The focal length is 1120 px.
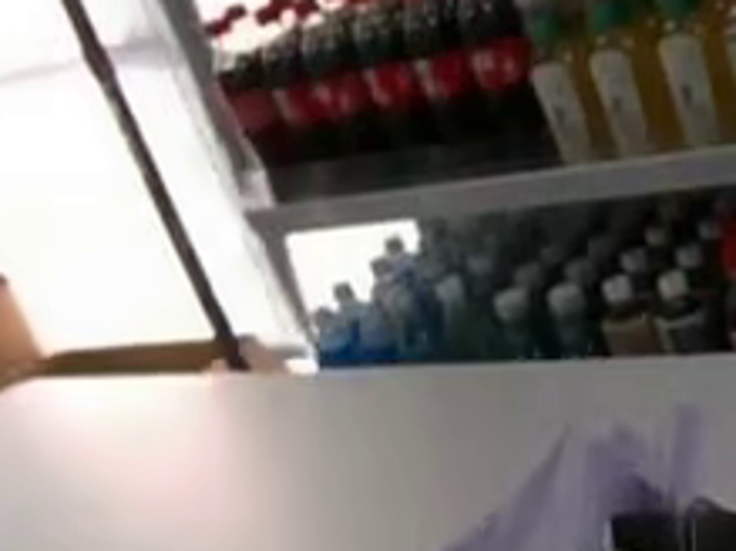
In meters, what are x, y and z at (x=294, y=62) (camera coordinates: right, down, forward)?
(-0.076, -0.243, 1.334)

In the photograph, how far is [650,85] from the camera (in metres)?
1.075

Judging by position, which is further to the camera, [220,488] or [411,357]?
[411,357]

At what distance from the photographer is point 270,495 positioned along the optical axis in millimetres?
586

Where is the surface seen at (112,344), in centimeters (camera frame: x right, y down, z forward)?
(-59.1, 16.8, 293.7)

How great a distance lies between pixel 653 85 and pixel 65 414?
608 mm

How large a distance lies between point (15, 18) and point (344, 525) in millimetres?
2282

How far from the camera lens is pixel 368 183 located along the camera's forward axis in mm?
1364

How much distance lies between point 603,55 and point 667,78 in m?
0.068

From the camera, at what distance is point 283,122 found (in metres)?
1.389

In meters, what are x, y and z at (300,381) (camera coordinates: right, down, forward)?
(-0.037, 0.065, 0.710)

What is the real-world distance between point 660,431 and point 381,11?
0.844m

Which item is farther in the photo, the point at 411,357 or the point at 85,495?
the point at 411,357

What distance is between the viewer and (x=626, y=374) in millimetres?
549

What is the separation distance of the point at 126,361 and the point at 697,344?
1874mm

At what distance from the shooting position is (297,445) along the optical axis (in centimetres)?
62.6

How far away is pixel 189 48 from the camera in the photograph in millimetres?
2318

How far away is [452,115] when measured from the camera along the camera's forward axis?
1234 mm

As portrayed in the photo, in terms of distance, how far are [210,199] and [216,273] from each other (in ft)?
0.601

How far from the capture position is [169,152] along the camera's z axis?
8.278 ft
